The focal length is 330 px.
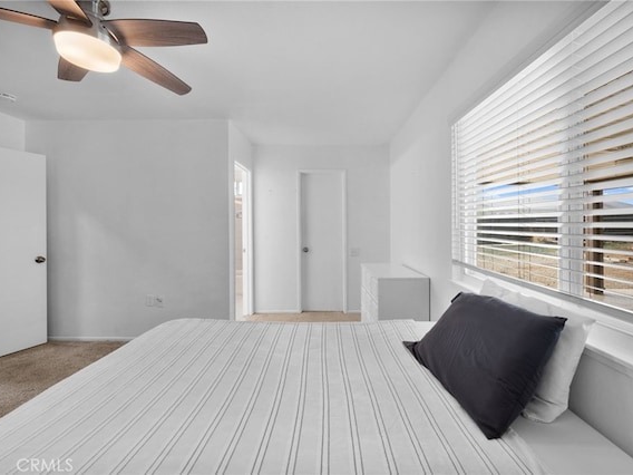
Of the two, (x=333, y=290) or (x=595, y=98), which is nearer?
(x=595, y=98)

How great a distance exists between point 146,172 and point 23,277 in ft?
5.32

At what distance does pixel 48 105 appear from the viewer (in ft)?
10.7

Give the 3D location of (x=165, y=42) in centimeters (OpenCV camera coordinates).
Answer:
(-79, -102, 172)

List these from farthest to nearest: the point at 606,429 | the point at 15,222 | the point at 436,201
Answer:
the point at 15,222
the point at 436,201
the point at 606,429

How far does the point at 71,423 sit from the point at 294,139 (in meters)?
3.97

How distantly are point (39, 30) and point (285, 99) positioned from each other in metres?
1.75

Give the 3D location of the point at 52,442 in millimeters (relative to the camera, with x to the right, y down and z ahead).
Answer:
(-709, 550, 888)

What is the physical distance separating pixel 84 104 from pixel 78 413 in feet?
10.7

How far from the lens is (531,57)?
1471 millimetres

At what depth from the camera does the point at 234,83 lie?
2.73 metres

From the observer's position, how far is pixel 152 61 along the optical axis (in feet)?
6.23

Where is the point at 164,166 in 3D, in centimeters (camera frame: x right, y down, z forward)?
(-171, -80, 370)

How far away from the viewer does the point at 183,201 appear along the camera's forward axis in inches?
146

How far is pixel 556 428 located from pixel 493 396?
0.77 ft

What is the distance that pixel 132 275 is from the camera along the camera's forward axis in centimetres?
372

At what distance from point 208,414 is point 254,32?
206 cm

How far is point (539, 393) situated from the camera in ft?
3.44

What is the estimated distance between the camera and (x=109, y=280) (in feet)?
12.2

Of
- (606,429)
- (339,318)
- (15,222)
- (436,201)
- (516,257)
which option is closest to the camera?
(606,429)

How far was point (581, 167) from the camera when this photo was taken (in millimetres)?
1237

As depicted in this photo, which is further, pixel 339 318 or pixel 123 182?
pixel 339 318
